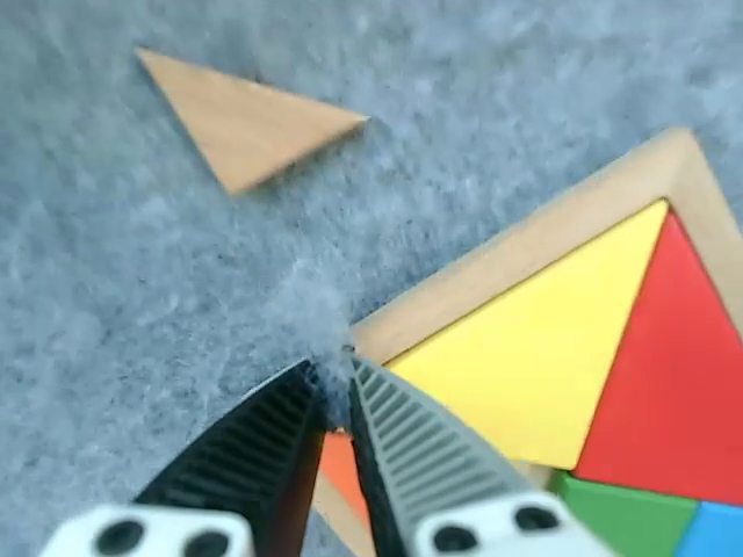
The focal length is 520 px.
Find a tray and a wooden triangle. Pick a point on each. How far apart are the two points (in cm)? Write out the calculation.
Tray: at (523, 250), depth ≈ 11.0 cm
Wooden triangle: at (250, 123), depth ≈ 11.0 cm
Offset in the image plane ≈ 6.3 cm
Depth offset = 11.0 - 11.0 = 0.0 cm
Distance = √(offset in the image plane² + depth offset²) = √(6.3² + 0.0²) = 6.3 cm
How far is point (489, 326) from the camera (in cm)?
11.6
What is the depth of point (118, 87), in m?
0.11
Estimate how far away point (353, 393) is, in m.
0.11
